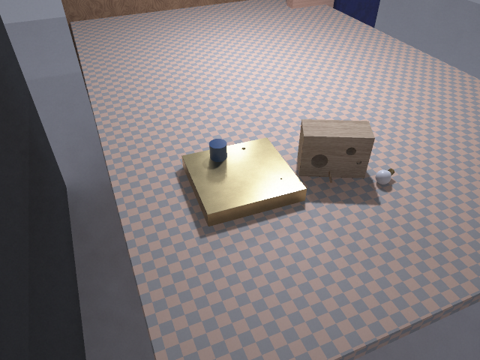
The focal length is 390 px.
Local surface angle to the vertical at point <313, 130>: 90 degrees
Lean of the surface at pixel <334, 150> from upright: 0 degrees
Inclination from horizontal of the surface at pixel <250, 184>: 0 degrees
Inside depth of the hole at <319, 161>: 2.3 cm
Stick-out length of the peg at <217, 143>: 3.5 cm
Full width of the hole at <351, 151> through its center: 2.0 cm
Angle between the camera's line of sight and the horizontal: 40 degrees
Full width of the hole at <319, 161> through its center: 3.5 cm
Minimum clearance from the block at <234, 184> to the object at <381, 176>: 16.5 cm
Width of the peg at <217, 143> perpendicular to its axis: 3.8 cm
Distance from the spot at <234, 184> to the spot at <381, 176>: 30.8 cm
